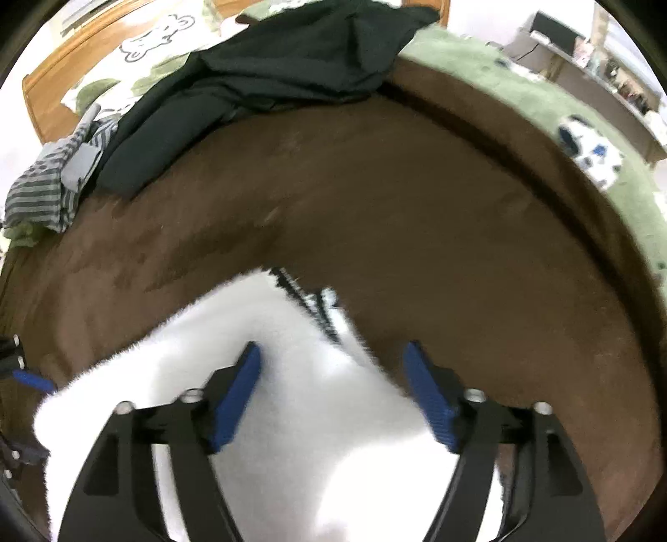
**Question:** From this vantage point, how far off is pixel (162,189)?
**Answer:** 9.8 inches

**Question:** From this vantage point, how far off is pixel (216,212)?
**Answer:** 8.9 inches

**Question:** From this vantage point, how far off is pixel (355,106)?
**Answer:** 12.6 inches

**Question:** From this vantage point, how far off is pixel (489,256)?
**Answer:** 7.7 inches

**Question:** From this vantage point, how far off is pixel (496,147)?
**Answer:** 9.5 inches

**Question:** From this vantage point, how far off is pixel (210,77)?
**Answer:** 10.4 inches

